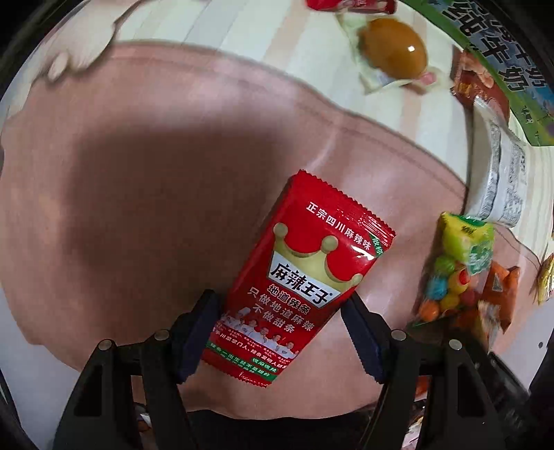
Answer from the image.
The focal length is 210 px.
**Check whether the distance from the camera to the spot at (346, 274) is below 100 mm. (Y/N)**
Y

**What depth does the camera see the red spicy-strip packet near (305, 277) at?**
The red spicy-strip packet near (305, 277) is at a depth of 88 mm.

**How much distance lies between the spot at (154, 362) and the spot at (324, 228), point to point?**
From the spot at (154, 362) to the spot at (324, 228) it is 80 mm.

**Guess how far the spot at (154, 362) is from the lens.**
From the lens, the spot at (154, 362) is about 48 mm away.

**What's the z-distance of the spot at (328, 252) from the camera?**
The spot at (328, 252) appears at a camera distance of 86 mm.

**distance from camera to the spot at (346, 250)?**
The range from the camera to the spot at (346, 250) is 85 mm.

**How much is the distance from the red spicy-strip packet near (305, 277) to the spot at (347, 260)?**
In the real scene, the red spicy-strip packet near (305, 277) and the spot at (347, 260) are separated by 19 mm, point to point.

